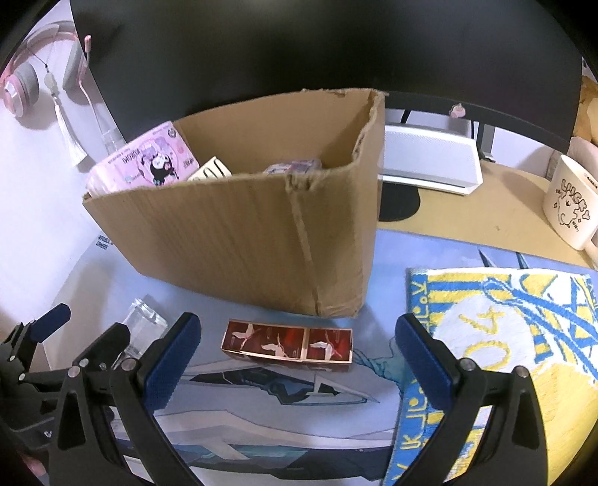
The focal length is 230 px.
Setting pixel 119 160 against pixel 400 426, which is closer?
pixel 400 426

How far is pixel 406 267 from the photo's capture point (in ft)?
0.52

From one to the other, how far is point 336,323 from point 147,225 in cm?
12.8

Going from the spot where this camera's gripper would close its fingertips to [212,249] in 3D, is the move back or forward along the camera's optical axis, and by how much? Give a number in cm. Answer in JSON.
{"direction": "back", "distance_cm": 2.5}

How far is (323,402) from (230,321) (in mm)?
73

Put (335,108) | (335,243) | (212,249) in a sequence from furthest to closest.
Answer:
(335,108) → (212,249) → (335,243)

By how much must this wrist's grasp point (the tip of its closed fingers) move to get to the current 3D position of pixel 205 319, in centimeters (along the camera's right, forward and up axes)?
(-7.1, 2.9, -1.6)

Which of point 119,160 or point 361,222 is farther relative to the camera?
point 119,160

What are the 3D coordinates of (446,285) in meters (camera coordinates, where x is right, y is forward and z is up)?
(0.106, 0.139, -0.026)

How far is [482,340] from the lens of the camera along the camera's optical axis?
0.344 ft

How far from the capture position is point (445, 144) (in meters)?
0.17

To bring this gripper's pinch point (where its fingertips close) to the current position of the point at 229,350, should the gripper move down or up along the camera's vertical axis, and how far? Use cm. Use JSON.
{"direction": "down", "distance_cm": 2.1}

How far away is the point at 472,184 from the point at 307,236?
8.69 inches

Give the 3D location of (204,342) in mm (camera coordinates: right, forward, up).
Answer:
(-66, 145, -67)

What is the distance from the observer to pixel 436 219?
18.8 cm

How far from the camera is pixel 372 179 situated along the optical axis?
94 mm

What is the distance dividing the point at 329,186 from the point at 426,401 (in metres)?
0.12

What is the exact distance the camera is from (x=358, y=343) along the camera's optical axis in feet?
0.42

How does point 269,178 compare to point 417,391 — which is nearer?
point 269,178

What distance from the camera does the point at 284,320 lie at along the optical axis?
14.8 cm

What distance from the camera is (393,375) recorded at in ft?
0.36

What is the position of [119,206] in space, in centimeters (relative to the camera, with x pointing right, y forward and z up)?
(-10.3, 10.2, 2.4)

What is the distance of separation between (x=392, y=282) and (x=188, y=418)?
0.17 m

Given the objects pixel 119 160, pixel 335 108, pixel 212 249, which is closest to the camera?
pixel 212 249

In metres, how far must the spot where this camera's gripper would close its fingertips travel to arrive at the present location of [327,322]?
0.02

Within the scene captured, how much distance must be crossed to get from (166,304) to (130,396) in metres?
0.14

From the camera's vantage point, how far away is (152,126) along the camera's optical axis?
236 millimetres
